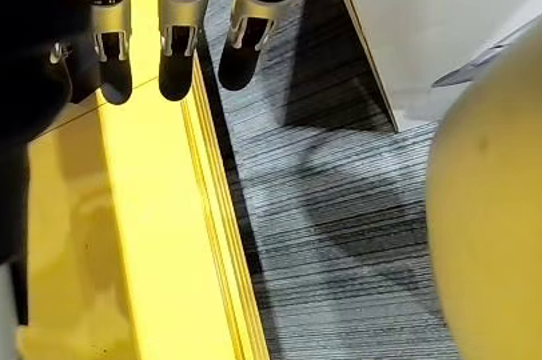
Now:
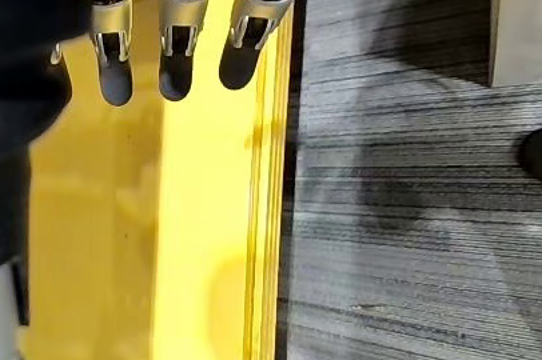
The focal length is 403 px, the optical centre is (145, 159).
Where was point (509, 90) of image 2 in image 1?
[414, 131]
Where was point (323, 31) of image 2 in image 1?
[241, 114]
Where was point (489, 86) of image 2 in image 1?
[396, 131]
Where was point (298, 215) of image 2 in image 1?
[270, 284]
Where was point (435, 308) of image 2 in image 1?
[427, 348]
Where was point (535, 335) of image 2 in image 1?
hidden
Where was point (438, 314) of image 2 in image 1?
[432, 354]
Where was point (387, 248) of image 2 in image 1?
[363, 299]
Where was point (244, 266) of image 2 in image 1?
[234, 357]
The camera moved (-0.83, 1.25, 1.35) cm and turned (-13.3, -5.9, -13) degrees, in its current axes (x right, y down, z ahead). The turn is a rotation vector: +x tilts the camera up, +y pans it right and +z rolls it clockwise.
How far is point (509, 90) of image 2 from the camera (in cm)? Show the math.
In image 1: (414, 131)
Lens distortion: small
Without the rotation = (414, 131) rotated by (13.3, 5.9, 13) degrees = (498, 103)
Disparity in y = 103 - 90 = 13 px
Pixels from centre = 103 - 159 = -56 px
Depth = (focal length × move down - pixels from centre × move ahead) / disparity = (403 × 1.25 - (-56) × 1.35) / 13 = (503.75 - (-75.6)) / 13 = 579.35 / 13 = 44.6 cm
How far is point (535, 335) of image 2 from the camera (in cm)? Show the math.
In image 1: hidden, so can't triangulate
Depth ≈ 43.7 cm
